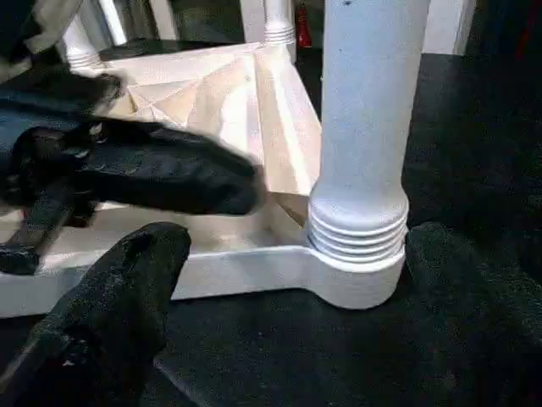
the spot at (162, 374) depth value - 205 mm
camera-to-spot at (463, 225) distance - 273 mm
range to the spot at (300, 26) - 731 mm
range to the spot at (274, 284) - 237 mm
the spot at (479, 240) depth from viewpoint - 259 mm
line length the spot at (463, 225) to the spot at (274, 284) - 165 mm
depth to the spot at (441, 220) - 279 mm
